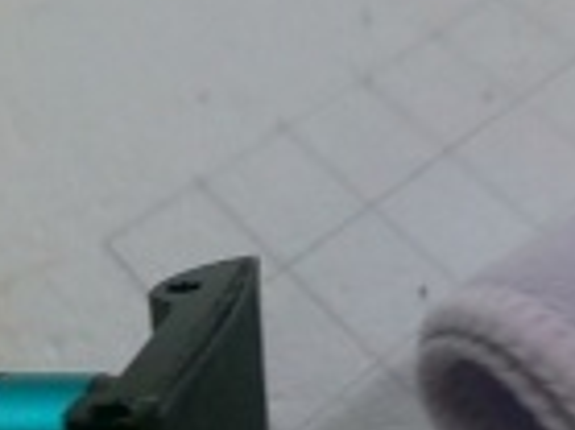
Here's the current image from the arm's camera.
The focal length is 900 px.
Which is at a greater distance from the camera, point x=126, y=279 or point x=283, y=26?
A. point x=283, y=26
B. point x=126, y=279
A
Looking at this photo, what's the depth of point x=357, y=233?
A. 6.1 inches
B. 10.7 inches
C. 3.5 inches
A
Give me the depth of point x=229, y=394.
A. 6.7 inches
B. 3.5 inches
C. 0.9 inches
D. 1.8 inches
B
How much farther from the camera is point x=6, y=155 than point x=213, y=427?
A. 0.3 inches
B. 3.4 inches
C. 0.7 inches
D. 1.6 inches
B
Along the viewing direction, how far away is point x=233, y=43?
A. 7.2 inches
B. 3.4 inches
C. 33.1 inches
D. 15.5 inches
A
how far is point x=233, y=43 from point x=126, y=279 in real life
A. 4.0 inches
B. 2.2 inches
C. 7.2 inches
B
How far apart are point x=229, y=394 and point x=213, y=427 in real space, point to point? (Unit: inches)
0.2 inches
